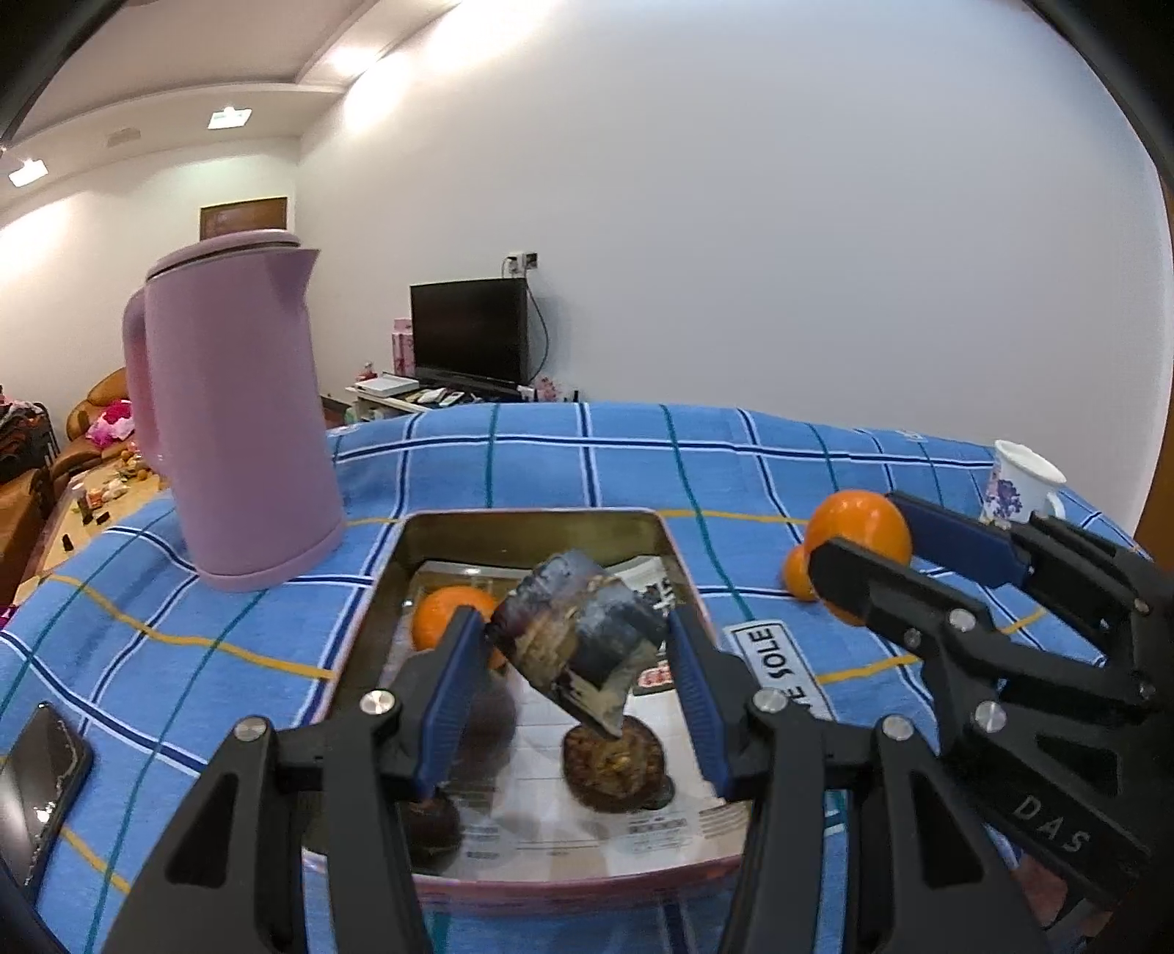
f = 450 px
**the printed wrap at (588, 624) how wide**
Probably around 3.8 cm.

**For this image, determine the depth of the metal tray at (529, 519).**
25.8 cm, roughly.

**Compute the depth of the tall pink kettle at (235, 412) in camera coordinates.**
I'd say 20.6 cm.

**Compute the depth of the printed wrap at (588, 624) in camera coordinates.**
Close to 10.4 cm.

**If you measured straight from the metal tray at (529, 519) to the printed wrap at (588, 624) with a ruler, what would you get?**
roughly 15.7 cm

